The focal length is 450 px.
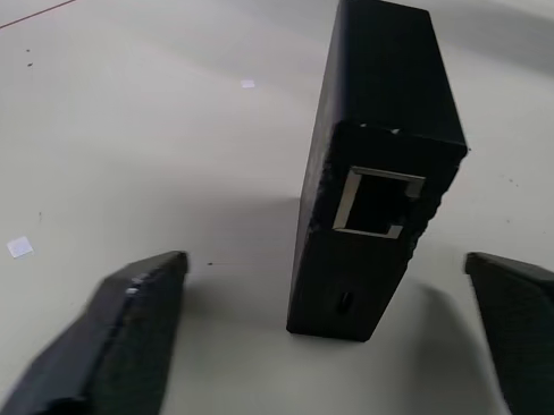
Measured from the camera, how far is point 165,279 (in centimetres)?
8.4

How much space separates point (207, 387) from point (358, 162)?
0.05 meters

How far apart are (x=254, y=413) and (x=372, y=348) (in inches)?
1.16

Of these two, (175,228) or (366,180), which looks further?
(175,228)

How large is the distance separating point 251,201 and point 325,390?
0.05 meters

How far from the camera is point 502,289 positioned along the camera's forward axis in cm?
8.5

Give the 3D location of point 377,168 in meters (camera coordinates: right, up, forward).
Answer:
(0.015, 0.006, 0.068)

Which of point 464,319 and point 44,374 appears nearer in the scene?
point 44,374

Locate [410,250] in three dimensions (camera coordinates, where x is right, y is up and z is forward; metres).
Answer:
(0.023, -0.007, 0.076)

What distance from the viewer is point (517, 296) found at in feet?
0.26

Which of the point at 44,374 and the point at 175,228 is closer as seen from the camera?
the point at 44,374

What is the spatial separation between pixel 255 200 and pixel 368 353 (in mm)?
50

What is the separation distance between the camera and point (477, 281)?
9.5cm

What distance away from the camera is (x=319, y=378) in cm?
9.1

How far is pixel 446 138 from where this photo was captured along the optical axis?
2.54 inches

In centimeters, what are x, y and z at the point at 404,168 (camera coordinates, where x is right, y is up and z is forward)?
(1.9, 0.6, 6.8)

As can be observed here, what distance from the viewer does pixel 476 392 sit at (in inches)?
3.55

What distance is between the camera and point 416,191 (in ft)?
0.23

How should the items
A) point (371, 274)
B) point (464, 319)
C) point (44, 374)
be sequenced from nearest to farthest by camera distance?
1. point (44, 374)
2. point (371, 274)
3. point (464, 319)

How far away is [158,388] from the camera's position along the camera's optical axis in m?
0.08

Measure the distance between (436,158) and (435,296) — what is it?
0.168 ft

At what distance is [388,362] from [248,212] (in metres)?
0.05

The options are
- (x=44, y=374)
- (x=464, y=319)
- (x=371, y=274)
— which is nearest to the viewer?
(x=44, y=374)
